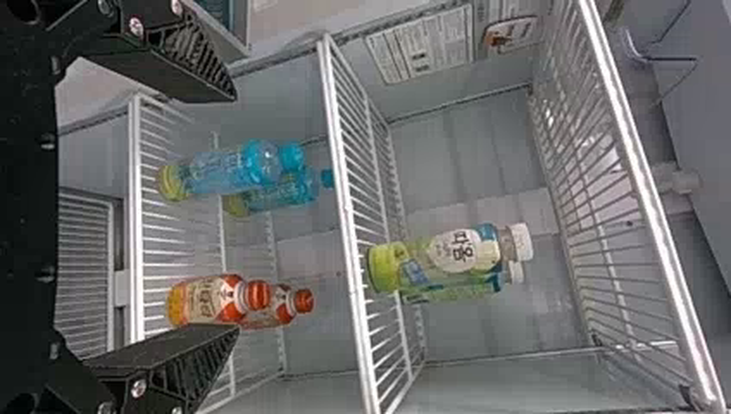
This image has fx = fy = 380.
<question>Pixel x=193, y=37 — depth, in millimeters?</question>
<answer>134</answer>
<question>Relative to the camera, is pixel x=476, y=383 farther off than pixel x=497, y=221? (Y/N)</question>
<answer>N.</answer>
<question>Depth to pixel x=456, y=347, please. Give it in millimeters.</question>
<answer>669</answer>
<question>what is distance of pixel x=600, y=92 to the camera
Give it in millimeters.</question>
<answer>363</answer>
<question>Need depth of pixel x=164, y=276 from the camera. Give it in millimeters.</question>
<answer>503</answer>
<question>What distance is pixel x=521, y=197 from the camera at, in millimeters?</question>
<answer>673</answer>
